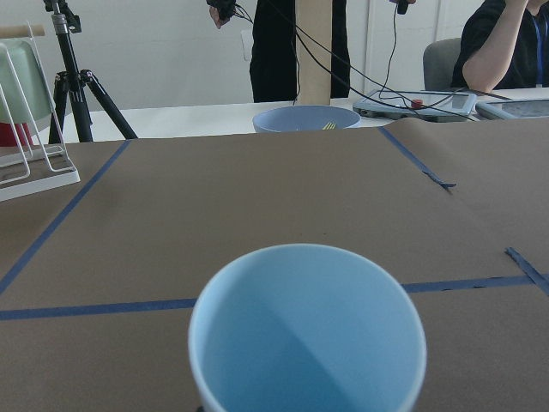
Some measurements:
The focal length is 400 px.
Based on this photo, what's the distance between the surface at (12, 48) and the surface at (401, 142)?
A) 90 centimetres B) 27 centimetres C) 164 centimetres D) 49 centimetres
D) 49 centimetres
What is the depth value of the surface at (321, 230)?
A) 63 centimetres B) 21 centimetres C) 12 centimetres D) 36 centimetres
D) 36 centimetres
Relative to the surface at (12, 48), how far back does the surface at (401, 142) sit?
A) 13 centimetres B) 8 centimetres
A) 13 centimetres
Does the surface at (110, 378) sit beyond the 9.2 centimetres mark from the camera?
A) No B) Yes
B) Yes
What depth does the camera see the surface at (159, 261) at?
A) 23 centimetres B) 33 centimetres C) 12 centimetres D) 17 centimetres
B) 33 centimetres
